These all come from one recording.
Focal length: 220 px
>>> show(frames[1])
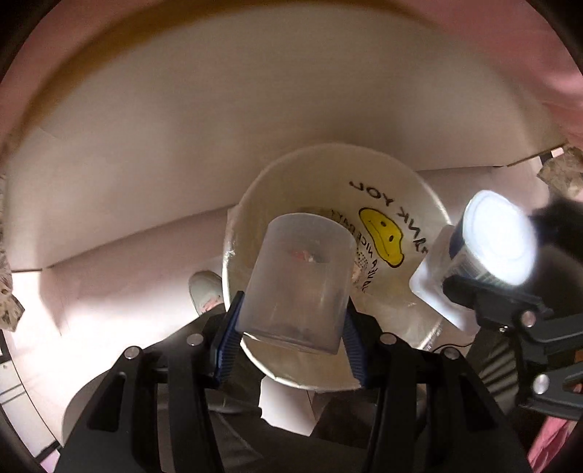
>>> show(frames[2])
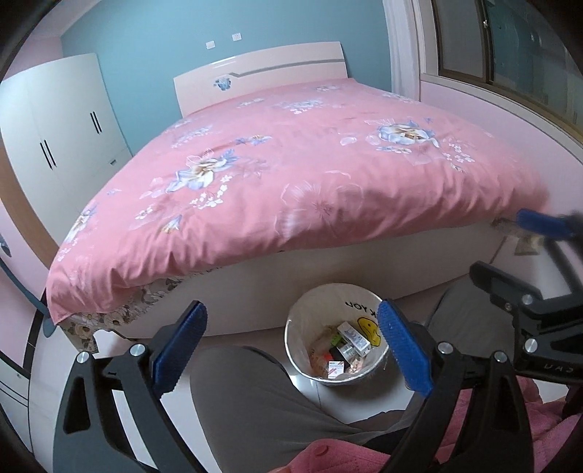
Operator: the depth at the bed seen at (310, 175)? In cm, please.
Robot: 38.2
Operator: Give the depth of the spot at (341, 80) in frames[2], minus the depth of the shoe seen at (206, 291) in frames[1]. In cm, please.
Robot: 132.1
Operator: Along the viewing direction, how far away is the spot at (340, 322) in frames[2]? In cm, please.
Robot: 66.3
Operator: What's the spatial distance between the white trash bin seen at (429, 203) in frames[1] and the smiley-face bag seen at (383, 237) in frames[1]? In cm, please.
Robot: 13.7
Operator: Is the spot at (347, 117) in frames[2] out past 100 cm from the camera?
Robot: no
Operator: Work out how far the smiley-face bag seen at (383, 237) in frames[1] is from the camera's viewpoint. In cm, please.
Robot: 34.2
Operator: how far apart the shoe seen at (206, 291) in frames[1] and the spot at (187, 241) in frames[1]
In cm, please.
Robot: 11.7
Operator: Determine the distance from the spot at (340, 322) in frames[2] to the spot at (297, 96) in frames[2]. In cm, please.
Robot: 137.6
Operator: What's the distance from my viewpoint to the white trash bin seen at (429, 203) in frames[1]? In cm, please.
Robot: 20.9
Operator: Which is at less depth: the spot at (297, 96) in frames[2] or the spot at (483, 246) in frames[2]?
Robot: spot at (483, 246) in frames[2]
